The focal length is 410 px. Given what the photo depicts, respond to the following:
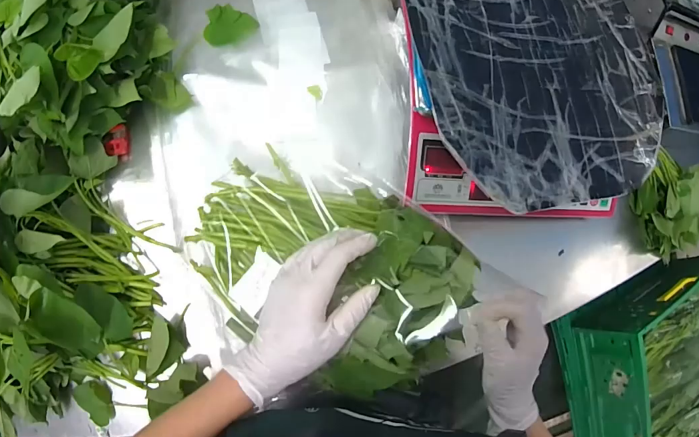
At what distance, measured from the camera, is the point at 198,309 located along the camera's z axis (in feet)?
1.441

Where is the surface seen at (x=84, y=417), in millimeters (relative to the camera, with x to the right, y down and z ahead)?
(-321, 259, 390)

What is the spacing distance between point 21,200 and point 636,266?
2.548 feet

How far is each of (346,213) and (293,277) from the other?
0.108 m

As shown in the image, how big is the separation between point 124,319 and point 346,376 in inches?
9.29

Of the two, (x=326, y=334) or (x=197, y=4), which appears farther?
(x=197, y=4)

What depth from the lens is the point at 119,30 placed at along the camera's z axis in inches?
13.77

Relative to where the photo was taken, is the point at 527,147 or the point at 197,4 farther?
the point at 197,4

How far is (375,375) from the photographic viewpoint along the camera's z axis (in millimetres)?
334

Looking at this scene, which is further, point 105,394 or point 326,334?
point 105,394

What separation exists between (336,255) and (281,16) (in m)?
0.346

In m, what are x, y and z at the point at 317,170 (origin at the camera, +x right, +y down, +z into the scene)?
(-0.036, -0.053, 0.449)

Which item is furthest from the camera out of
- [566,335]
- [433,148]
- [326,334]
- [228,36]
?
[566,335]

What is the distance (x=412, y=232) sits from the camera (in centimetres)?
36.7

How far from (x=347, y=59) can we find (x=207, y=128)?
19.1 centimetres

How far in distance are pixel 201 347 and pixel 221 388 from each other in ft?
0.422

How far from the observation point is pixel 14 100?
0.276m

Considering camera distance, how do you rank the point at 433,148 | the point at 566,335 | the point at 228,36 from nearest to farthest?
the point at 433,148
the point at 228,36
the point at 566,335

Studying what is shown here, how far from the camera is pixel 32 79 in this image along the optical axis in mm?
280

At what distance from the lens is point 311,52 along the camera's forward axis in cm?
48.0

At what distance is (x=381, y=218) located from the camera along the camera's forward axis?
38.9 centimetres

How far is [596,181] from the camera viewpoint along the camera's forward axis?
15.18 inches

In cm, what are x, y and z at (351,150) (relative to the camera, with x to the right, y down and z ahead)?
(0.2, -7.7, 46.2)
